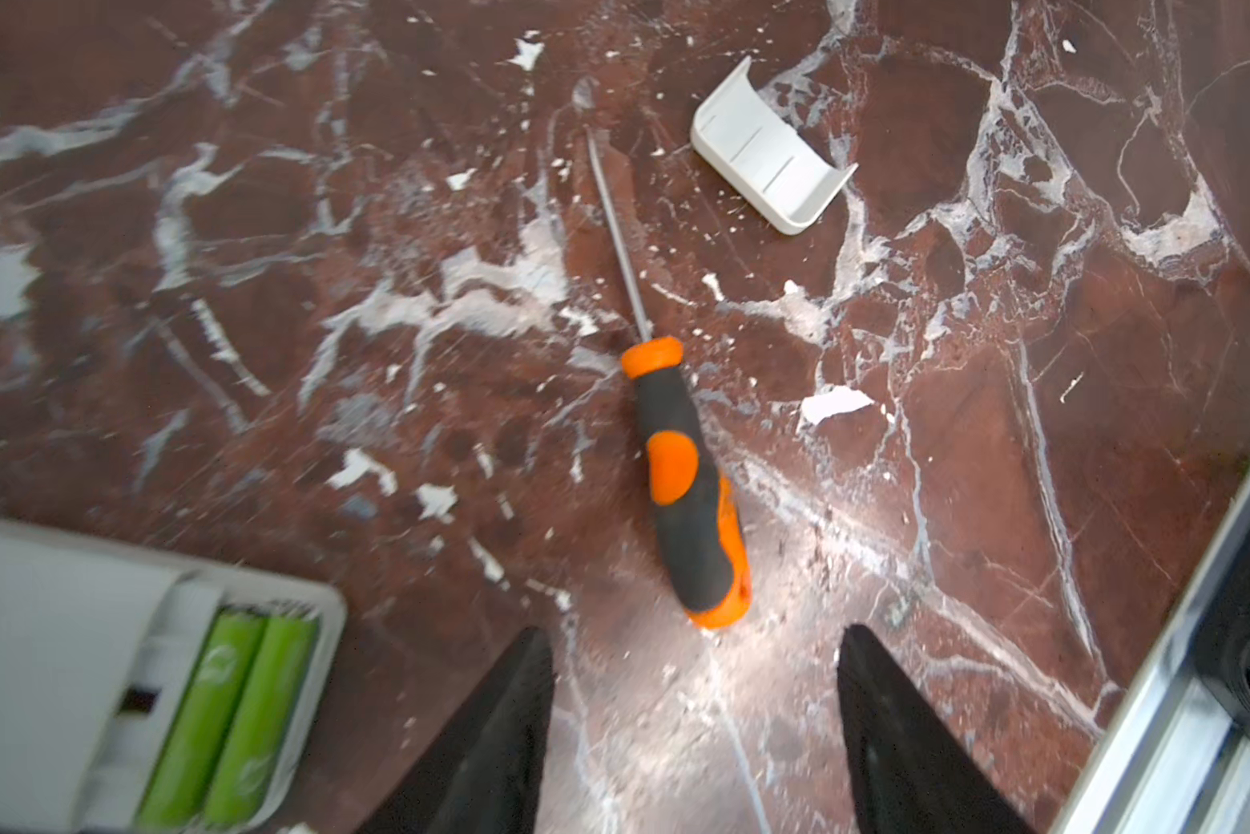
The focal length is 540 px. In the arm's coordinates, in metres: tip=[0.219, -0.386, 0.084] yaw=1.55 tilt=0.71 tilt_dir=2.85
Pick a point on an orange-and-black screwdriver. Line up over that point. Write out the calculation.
Orange-and-black screwdriver: at (683, 487)
Spot straight below the gripper: (635, 583)
Offset right in the image ≈ 0.009 m
Offset up in the image ≈ 0.027 m
Image right, in the arm's axes = (cos(yaw), sin(yaw)) = (cos(1.55), sin(1.55)) = (0.021, 1.000)
Image up, in the arm's axes = (-sin(yaw), cos(yaw)) = (-1.000, 0.021)
Move = offset right * image right + offset up * image up = 0.009 * (0.021, 1.000) + 0.027 * (-1.000, 0.021) = (-0.027, 0.010) m
Goal = tip + move = (0.219, -0.386) + (-0.027, 0.010) = (0.192, -0.376) m
Distance to move = sqrt((-0.027)^2 + 0.010^2) = 0.029 m
Already lined up (within 0.02 m)? 0.029 >= 0.02, so no
